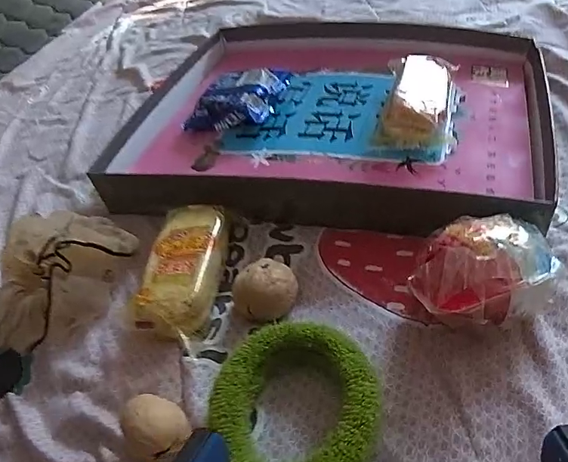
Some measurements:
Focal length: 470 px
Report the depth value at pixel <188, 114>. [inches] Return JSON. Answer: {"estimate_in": 15.3}
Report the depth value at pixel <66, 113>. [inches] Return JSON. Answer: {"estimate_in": 18.3}
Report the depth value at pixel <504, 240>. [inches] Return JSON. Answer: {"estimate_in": 7.0}
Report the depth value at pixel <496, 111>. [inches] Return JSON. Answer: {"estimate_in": 12.4}
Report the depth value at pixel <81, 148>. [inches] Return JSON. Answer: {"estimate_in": 15.7}
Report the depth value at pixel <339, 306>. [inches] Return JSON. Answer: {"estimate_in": 8.9}
